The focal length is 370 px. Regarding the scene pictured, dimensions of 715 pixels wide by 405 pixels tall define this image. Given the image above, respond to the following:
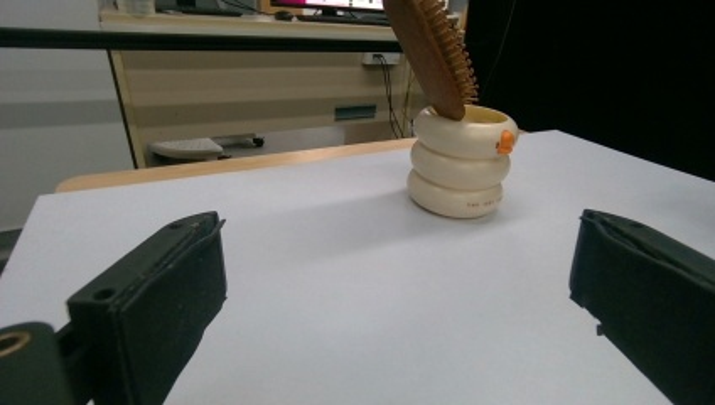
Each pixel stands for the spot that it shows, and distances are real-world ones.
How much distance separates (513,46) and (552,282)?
143.2 centimetres

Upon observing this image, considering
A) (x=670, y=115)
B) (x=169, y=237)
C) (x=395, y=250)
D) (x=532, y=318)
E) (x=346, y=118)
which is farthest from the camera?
(x=346, y=118)

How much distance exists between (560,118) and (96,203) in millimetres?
1626

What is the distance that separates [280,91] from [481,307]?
1373mm

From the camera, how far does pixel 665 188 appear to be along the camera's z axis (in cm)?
48.8

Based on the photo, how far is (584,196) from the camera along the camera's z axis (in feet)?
1.47

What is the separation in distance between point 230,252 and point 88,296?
0.814 feet

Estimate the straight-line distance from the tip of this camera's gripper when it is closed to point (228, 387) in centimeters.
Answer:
14.3

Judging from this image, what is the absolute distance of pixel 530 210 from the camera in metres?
0.40

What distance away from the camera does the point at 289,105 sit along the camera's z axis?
1514 millimetres

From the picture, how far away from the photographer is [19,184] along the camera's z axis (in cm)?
116.9

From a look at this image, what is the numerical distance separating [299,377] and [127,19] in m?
1.31

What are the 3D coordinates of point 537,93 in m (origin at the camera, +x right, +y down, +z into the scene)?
(0.787, -0.472, 1.586)

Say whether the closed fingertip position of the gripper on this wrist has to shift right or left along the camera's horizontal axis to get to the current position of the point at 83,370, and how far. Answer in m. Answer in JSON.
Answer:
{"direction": "left", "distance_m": 0.052}

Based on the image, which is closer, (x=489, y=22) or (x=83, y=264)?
(x=83, y=264)

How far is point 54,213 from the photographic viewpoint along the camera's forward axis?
0.33 metres

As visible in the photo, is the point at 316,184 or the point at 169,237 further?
the point at 316,184

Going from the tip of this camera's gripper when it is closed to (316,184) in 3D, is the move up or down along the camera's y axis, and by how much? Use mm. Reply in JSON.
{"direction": "up", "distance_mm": 26}

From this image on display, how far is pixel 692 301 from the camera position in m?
0.06

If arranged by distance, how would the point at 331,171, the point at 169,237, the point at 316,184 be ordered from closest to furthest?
the point at 169,237 → the point at 316,184 → the point at 331,171

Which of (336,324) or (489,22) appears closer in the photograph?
(336,324)

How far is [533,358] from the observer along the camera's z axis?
0.22 metres

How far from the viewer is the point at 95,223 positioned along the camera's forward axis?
31.7 cm

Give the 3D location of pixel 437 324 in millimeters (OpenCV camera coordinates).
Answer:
(54, 82, 242)

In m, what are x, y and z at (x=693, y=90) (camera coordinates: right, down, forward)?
(1.025, -0.339, 1.103)

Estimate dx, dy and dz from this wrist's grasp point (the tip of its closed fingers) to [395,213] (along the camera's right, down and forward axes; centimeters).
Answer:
(2.9, 0.5, 26.2)

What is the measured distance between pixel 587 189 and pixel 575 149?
0.18m
